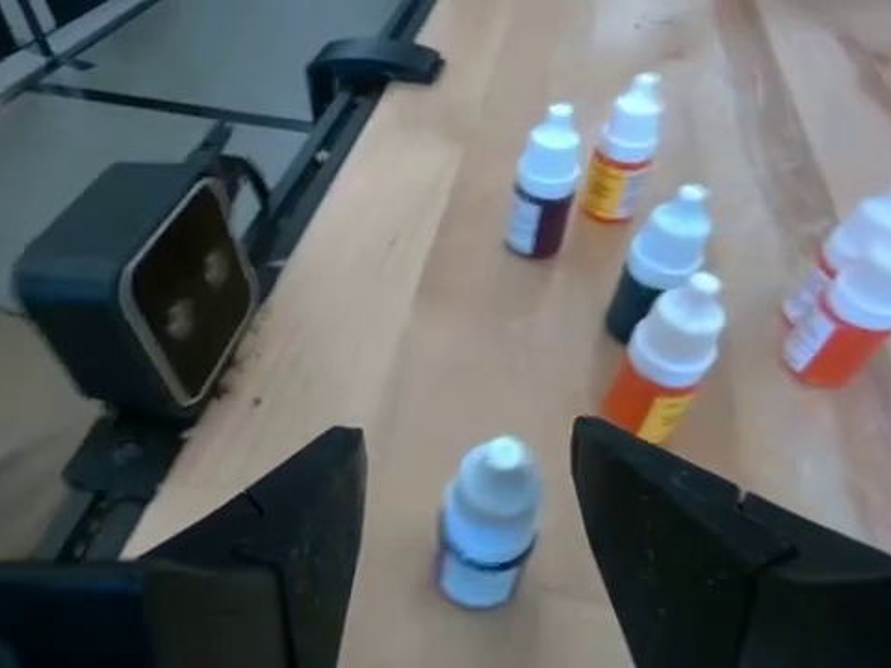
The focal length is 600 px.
Tell me which way, left or right, the TCP should go for the small purple bottle near (548, 166).
Answer:
Right
You're trying to reach the white-capped orange bottle near (672, 351). Move left or right?
Answer:
Right
Determine the axial distance between the fingertips and the white-capped orange bottle near (672, 351).
Answer:
Around 21 mm
Would the hand remain short of the small purple bottle near (548, 166) following a 50 mm forward move along its axis? Reply YES or NO.
Answer:
YES
